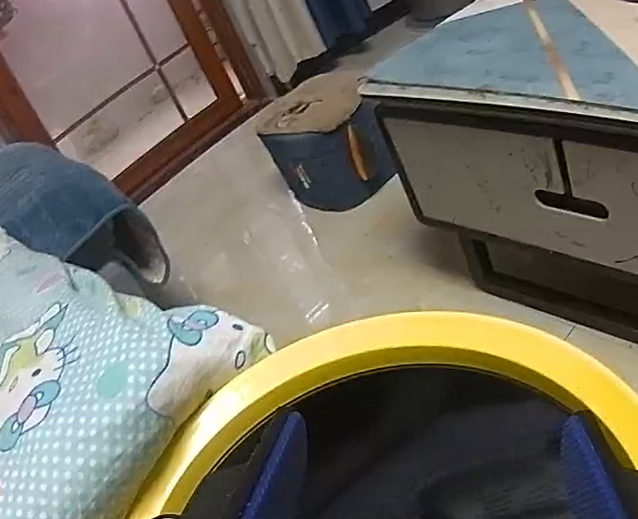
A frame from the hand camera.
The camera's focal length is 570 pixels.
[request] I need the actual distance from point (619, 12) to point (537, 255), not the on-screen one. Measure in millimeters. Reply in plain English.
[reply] The straight-line distance between point (619, 12) and point (537, 255) is 387 mm.
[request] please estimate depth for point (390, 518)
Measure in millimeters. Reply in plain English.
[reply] Point (390, 518) lies at roughly 368 mm from the camera.
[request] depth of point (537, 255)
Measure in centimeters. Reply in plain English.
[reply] In this image, the depth of point (537, 255) is roughly 78 cm.
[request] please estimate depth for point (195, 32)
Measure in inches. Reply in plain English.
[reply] From the viewpoint of this photo, point (195, 32) is 83 in away.
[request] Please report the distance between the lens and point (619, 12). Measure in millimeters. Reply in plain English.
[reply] Seen from the camera, point (619, 12) lies at a depth of 678 mm.
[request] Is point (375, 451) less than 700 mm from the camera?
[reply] Yes.
